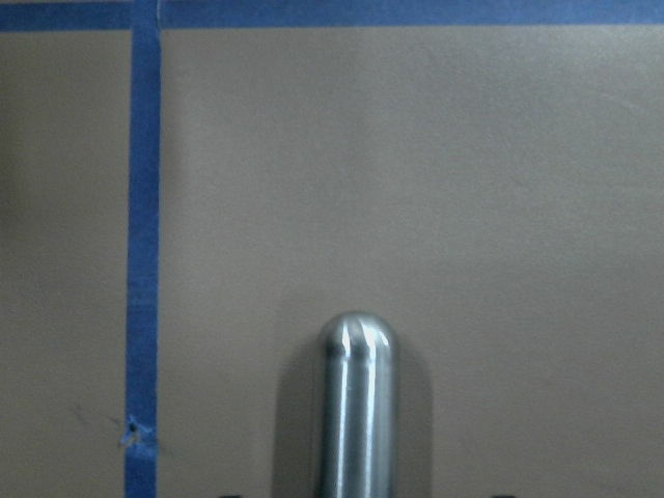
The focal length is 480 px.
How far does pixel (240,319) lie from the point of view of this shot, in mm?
It's about 150 millimetres away.
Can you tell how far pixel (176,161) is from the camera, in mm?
153 millimetres or so.
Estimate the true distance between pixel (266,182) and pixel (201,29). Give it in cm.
They're about 5 centimetres apart.
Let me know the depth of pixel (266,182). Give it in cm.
About 15 centimetres.
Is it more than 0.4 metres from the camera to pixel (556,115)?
No
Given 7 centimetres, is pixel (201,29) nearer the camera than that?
No
